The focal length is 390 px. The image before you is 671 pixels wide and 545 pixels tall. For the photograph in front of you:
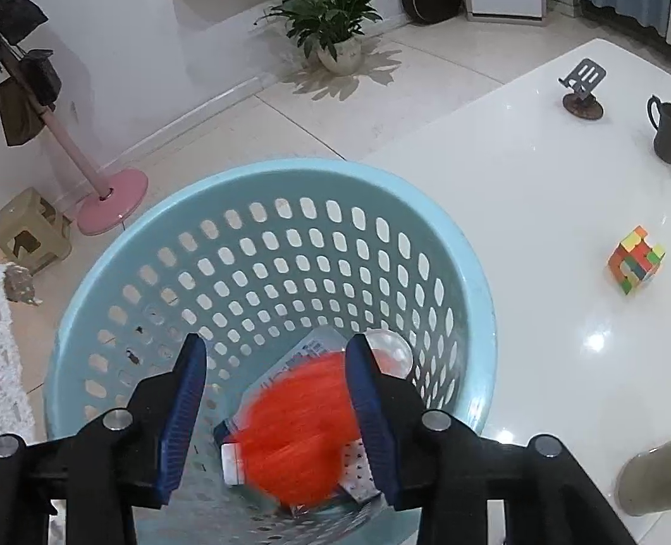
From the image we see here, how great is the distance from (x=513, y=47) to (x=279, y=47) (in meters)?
1.150

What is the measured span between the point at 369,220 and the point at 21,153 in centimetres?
171.5

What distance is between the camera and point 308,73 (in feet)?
5.501

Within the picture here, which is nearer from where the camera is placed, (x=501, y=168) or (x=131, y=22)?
(x=501, y=168)

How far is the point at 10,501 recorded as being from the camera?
0.041m

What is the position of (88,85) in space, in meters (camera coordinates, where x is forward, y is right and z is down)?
(1.224, -0.987, -0.767)

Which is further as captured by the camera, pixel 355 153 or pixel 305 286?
pixel 355 153

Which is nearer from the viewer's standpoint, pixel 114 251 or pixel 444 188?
pixel 114 251

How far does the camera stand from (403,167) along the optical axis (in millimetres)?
607

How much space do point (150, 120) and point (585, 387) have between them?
1.763 metres

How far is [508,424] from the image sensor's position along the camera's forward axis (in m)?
0.353

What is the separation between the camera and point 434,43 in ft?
5.445

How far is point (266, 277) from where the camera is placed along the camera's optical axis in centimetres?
34.0

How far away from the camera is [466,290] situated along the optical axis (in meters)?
0.178

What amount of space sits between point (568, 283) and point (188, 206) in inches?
17.40

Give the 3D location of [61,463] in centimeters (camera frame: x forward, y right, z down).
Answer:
(5.9, -5.5, 4.2)

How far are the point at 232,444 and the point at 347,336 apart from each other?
0.159 metres

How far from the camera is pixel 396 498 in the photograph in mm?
66

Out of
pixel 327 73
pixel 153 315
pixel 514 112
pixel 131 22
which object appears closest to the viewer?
pixel 153 315

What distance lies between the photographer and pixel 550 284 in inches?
17.26

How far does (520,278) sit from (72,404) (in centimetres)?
47.9

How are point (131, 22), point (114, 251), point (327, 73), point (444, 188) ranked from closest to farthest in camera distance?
point (114, 251) < point (444, 188) < point (131, 22) < point (327, 73)

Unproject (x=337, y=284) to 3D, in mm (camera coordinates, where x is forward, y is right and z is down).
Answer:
(339, 2, 11)
